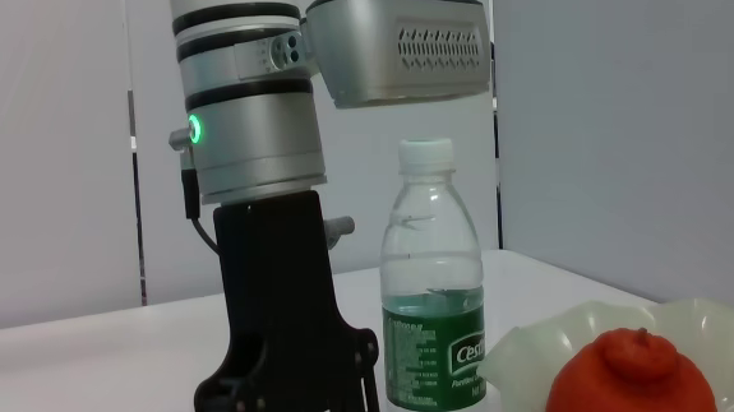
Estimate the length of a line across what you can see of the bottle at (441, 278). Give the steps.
True size ≈ 5.7 cm
Edges: (382, 281), (481, 277)
Apparent size = √((481 - 382)² + (281 - 277)²) = 99 px
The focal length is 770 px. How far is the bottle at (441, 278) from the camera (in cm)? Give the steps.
Depth = focal length · true size / apparent size = 770 · 5.7 / 99 = 44.3 cm
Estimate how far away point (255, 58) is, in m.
0.332
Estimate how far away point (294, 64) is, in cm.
33.2
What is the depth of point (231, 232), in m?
0.329
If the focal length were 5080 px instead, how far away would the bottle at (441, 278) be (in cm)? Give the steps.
Depth = focal length · true size / apparent size = 5080 · 5.7 / 99 = 292.5 cm
